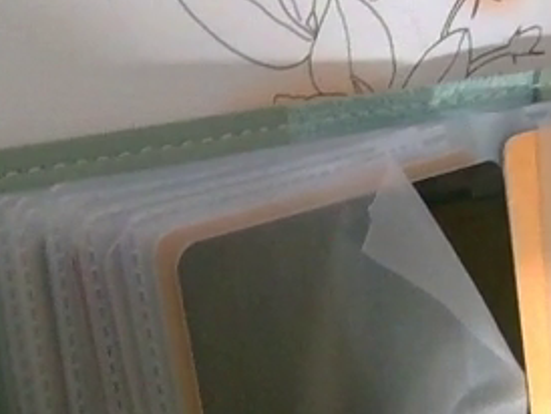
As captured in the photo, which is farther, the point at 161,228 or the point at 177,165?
the point at 177,165

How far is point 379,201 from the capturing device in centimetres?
9.6

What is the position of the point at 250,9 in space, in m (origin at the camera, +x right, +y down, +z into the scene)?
(-0.004, -0.029, 0.113)

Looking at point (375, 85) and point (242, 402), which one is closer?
point (242, 402)

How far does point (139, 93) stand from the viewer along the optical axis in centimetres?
10.7

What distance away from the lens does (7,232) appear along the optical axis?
8.9 cm

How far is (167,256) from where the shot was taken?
3.19 inches

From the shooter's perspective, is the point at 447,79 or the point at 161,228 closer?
the point at 161,228

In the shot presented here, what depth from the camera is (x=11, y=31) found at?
0.098 metres

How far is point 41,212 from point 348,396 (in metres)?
0.042

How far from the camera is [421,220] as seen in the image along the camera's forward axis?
9.8cm

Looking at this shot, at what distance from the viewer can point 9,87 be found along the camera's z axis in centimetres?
9.8

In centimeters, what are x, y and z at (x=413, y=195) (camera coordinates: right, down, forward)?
(1.7, -0.1, 9.9)

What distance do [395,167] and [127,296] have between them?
3.8cm

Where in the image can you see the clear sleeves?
(79, 390)

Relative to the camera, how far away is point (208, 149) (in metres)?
0.110

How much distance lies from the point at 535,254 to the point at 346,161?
0.037m

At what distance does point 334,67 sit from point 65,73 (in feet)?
0.135
